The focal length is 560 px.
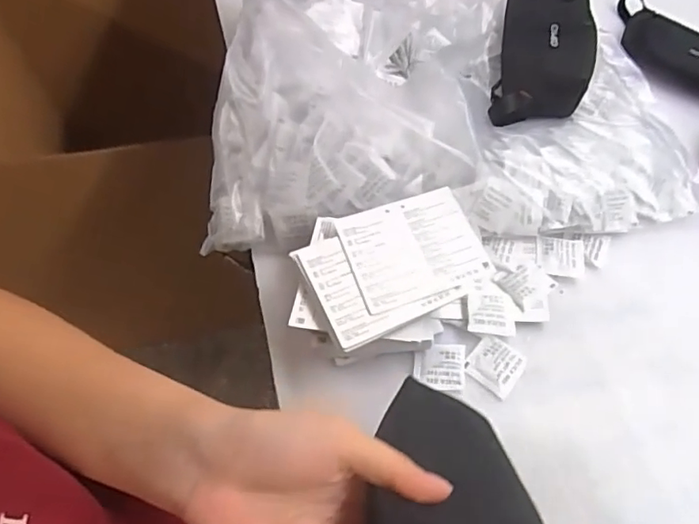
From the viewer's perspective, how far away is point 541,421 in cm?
40.1

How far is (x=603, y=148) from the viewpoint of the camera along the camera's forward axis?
501 millimetres

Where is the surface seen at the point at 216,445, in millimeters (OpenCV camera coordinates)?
(-58, 82, 258)

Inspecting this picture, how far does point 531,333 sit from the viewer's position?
0.442 meters

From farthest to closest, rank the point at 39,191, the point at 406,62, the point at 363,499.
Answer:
1. the point at 39,191
2. the point at 406,62
3. the point at 363,499

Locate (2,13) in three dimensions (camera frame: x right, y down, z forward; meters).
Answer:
(-0.730, -0.530, 1.262)

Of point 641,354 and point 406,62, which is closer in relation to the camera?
point 641,354

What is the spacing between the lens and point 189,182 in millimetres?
744

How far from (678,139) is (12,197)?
77.1cm

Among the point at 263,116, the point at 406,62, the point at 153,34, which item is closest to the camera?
the point at 263,116

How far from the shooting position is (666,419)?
0.403 metres

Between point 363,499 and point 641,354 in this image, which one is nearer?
point 363,499

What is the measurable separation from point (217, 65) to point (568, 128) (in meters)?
1.004

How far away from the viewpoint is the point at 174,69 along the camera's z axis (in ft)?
4.446

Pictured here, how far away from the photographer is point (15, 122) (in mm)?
1438

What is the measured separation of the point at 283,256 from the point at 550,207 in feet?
0.780

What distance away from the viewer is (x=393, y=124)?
47.6 cm

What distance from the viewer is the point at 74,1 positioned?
1.239m

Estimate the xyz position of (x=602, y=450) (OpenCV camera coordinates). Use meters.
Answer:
(0.184, 0.137, 0.390)

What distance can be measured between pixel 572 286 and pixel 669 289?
0.286 ft

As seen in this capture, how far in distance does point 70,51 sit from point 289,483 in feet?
4.483

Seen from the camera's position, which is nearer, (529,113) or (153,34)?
(529,113)

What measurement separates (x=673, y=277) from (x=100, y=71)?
1.339 m
